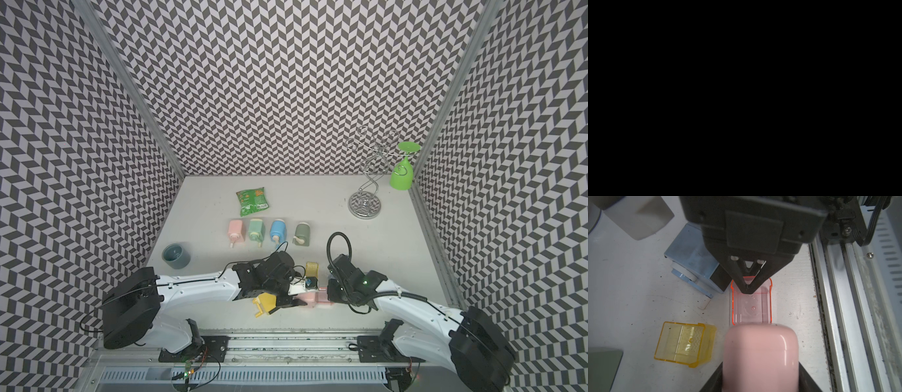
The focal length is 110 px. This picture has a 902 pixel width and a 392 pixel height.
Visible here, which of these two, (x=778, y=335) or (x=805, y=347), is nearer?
(x=778, y=335)

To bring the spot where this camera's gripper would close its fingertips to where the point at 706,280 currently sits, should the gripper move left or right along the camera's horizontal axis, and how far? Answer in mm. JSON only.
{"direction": "left", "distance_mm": 63}

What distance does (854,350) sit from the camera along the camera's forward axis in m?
0.149

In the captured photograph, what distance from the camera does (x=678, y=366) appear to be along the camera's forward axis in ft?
0.514

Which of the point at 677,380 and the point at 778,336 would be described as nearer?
the point at 778,336

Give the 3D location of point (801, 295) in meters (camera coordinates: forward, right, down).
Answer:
(0.173, 0.075, -0.009)

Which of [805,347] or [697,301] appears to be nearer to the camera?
[805,347]

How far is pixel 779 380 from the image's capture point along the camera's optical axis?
69mm

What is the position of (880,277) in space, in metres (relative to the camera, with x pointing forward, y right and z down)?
(0.167, 0.192, -0.035)

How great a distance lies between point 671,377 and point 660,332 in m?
0.064

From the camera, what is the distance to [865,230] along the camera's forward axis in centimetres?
17.1

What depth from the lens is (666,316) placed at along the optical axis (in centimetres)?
17.5

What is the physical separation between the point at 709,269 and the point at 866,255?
24.0cm

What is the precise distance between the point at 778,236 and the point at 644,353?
9.14 inches

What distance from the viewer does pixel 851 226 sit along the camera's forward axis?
175mm

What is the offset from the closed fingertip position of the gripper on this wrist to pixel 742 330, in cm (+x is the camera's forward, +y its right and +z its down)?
(-2.0, -0.8, -3.1)

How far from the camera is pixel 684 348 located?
161 mm

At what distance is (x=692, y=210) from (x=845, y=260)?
0.225 m

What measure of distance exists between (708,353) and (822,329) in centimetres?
16.4

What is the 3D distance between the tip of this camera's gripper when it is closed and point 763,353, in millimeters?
32

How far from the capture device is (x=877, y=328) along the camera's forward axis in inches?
5.89

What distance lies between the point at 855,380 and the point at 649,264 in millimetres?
363

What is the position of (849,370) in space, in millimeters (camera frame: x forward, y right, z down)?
(145, 126, 86)

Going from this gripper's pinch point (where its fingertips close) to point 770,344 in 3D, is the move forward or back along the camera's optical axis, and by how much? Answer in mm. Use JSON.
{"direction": "back", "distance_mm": 23}

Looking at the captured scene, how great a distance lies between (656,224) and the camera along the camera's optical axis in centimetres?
8.1
